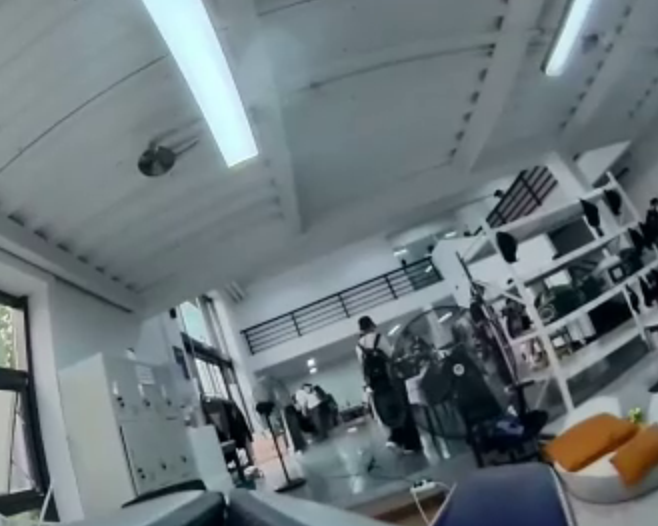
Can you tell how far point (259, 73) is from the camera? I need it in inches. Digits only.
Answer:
59.2
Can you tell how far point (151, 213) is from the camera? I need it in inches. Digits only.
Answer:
82.9
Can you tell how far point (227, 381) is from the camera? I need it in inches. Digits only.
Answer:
181.1
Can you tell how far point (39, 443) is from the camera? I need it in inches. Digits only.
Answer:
42.8
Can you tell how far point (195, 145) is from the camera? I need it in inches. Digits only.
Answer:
73.3
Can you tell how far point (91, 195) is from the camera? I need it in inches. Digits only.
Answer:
65.5
